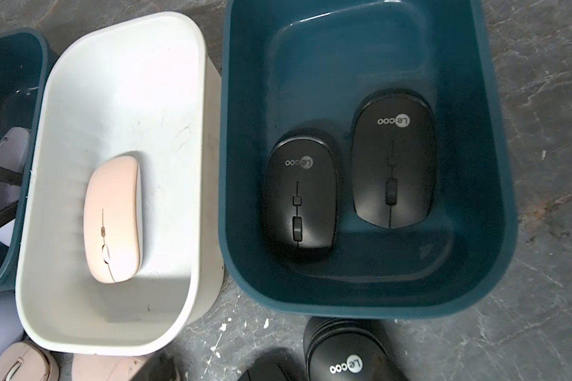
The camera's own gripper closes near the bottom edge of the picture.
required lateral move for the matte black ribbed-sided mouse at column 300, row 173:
Right
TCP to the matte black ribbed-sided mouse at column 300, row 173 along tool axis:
0.146 metres
